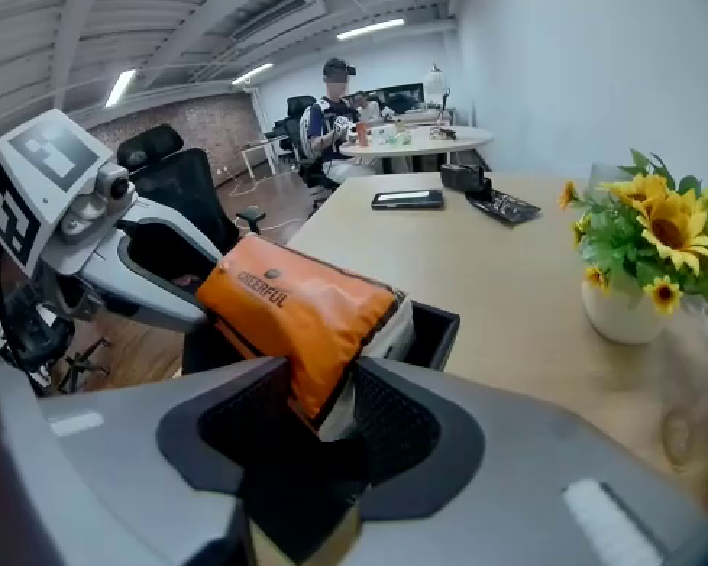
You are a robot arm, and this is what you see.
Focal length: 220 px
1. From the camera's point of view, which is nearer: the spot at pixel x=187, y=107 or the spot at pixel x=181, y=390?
spot at pixel x=181, y=390
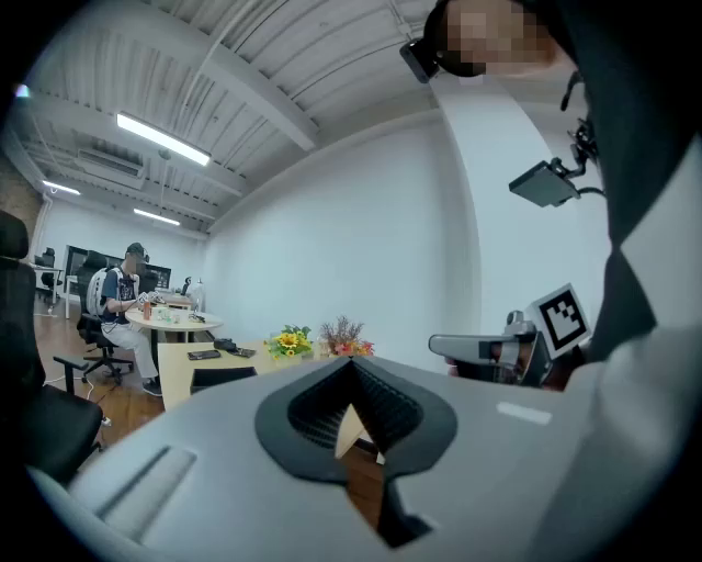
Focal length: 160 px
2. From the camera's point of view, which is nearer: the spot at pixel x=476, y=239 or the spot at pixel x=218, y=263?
spot at pixel x=476, y=239
